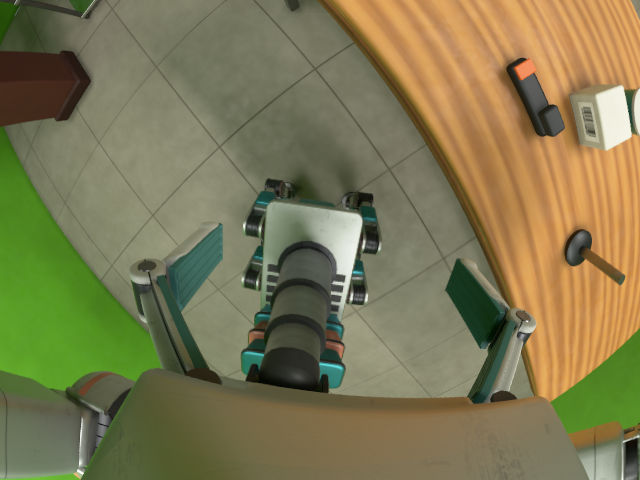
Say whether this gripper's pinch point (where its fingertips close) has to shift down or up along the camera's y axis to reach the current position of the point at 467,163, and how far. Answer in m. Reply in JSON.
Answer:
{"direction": "up", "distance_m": 0.156}

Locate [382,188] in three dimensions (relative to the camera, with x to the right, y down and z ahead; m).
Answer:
(0.309, -0.254, 1.389)

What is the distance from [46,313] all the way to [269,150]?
1737mm

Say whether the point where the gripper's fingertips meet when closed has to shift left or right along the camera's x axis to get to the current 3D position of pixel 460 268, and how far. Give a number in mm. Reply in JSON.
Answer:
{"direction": "right", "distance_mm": 72}

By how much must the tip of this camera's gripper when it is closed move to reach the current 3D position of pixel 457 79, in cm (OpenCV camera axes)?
(23.5, -30.0, 25.2)

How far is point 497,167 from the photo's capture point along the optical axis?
482mm

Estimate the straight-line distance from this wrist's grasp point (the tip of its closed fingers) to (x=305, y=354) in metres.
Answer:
0.410

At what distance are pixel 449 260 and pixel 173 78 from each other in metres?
1.797

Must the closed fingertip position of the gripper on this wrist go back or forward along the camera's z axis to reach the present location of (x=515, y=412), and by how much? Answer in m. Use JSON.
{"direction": "back", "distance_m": 0.126}

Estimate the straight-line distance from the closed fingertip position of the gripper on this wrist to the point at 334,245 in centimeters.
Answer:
74.1

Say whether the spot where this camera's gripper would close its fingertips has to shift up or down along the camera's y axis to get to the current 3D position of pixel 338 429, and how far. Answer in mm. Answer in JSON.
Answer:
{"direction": "down", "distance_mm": 22}

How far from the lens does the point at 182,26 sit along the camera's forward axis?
3.531 ft

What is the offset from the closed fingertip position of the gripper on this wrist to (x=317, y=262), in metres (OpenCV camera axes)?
(-0.020, 0.054, 0.663)

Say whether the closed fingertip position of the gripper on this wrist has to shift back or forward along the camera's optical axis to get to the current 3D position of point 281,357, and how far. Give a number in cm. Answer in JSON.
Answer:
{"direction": "forward", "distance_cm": 33.1}

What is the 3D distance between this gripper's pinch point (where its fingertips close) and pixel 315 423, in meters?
0.131

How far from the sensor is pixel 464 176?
49.5 centimetres

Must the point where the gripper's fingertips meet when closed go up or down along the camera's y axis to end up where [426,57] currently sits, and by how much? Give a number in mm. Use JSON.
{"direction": "up", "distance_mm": 332}

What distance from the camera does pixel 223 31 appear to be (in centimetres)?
109.8

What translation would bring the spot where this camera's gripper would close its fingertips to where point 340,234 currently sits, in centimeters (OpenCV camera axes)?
(5.1, -2.8, 72.5)

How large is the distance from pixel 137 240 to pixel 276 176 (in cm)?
100.2
